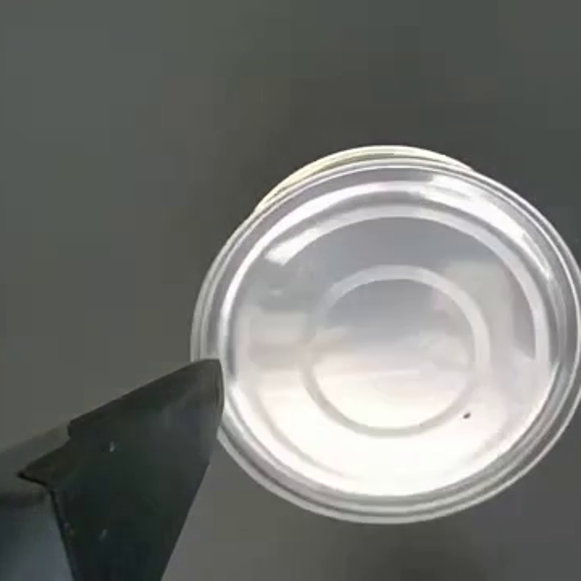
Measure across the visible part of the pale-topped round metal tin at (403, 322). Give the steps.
Physical size ~ 8.4 cm
Endpoints: (287, 497), (497, 183)
Size in the image = sqrt((497 - 287)**2 + (497 - 183)**2) = 378 px
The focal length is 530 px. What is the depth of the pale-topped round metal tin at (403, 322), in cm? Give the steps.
Depth = focal length * physical size / size in the image = 530 * 8.4 / 378 = 11.8 cm
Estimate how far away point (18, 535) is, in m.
0.05
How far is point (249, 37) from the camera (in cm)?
15.9
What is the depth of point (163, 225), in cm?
17.7
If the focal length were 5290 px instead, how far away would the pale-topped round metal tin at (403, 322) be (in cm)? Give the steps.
Depth = focal length * physical size / size in the image = 5290 * 8.4 / 378 = 117.6 cm
